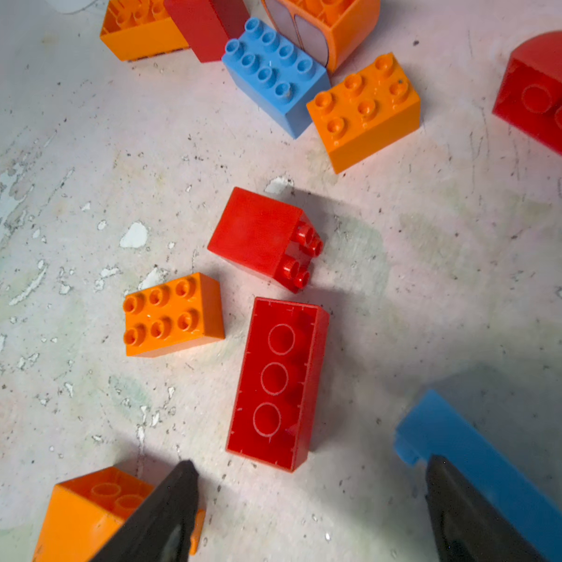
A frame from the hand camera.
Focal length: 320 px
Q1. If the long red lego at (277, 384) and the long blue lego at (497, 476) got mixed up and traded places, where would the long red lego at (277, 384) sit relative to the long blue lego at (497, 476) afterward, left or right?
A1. Right.

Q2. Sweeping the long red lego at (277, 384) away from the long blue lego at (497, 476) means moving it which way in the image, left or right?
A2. Left.

